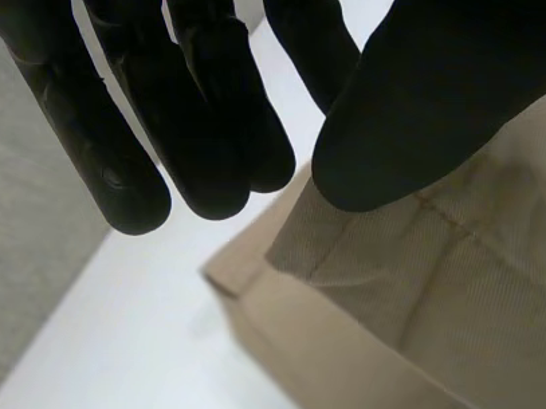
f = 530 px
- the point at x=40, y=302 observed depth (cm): 70.5
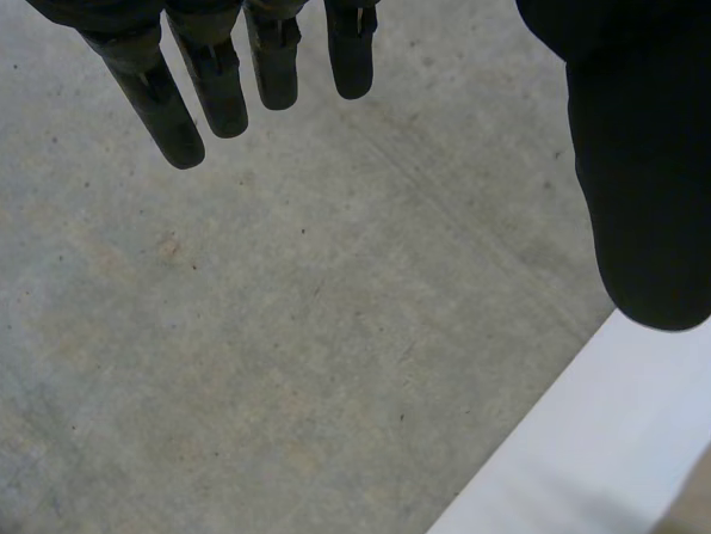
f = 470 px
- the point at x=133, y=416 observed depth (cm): 48.7
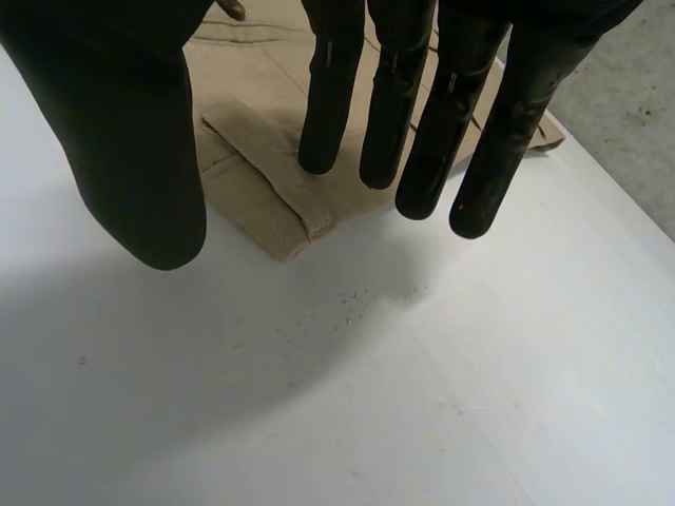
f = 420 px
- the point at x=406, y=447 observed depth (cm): 12.5
